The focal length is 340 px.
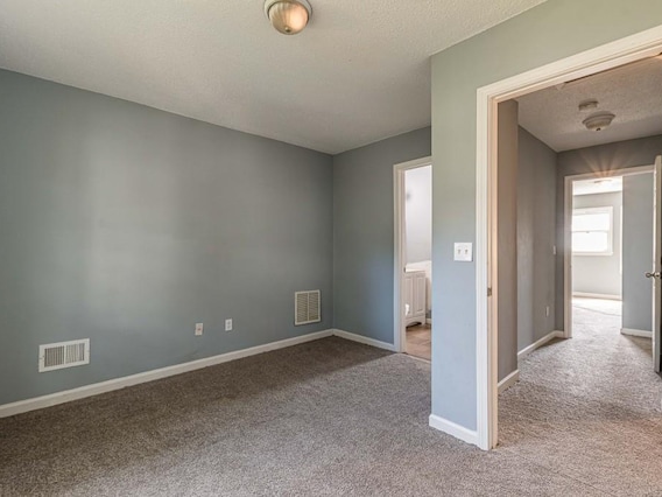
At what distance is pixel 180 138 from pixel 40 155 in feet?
3.49

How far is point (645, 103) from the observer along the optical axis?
116 inches

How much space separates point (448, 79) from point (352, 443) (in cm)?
232

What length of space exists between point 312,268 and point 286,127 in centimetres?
173

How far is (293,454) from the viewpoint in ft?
6.29

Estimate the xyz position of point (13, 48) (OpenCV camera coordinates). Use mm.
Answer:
(-2006, -1262, 2133)

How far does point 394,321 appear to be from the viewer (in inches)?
152

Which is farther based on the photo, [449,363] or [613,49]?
[449,363]

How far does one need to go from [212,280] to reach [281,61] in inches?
84.6

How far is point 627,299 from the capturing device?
4.55 metres

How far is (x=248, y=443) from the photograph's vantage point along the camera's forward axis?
6.65 feet

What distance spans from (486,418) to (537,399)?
3.14 ft

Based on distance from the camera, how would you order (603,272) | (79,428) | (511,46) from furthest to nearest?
(603,272) → (79,428) → (511,46)

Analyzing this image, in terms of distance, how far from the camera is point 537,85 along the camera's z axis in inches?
70.2

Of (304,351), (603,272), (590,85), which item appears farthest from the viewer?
(603,272)

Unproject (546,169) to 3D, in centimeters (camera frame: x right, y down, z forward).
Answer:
(268, -98, 416)

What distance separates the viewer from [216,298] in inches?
136

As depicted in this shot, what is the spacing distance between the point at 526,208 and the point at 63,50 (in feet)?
13.8

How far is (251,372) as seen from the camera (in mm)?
3183

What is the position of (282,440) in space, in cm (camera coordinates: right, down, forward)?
(-30, 118, 206)

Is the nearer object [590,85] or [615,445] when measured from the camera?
[615,445]

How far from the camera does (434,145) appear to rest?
218 cm

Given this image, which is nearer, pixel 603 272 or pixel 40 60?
pixel 40 60
